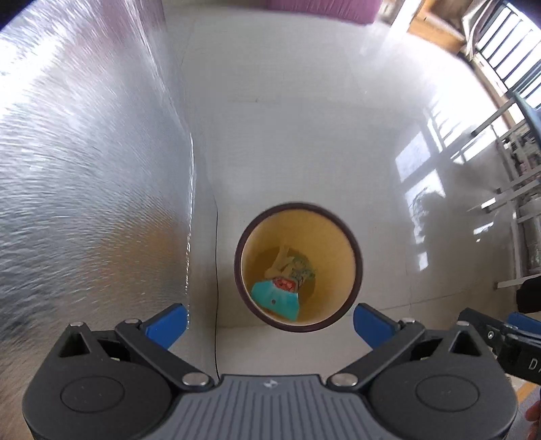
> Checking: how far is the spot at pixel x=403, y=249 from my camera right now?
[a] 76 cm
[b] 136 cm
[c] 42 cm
[a]
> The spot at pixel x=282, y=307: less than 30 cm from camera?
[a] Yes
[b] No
[b]
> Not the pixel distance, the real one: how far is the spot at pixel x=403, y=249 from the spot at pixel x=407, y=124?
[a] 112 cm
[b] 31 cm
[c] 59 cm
[c]
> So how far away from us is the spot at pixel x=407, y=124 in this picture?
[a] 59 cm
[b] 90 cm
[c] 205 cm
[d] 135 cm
[b]
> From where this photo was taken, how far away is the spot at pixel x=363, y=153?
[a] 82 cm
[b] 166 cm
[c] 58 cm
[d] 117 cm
[a]
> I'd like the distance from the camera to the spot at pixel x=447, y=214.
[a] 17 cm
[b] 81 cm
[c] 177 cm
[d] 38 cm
[b]
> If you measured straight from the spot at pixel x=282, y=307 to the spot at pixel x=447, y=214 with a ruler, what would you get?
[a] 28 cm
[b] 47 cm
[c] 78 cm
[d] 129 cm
[c]
